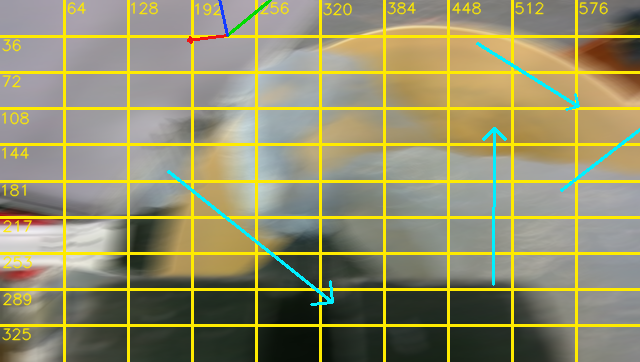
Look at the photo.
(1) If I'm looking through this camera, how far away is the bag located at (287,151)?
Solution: I'd estimate 10.8 cm.
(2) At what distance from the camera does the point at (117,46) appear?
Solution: Its depth is about 51.0 cm.
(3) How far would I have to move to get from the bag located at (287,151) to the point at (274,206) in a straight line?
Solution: That's roughly 1.8 cm.
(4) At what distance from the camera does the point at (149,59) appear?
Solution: It's roughly 54.7 cm from the lens.
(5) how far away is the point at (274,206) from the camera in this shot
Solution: 10.6 cm from the camera.
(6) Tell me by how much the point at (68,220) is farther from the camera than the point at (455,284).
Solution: The gap is 63.0 cm.
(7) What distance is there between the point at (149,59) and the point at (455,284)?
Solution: roughly 63.4 cm
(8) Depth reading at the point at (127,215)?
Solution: It's about 37.2 cm away.
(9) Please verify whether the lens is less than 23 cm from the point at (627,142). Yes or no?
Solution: Yes
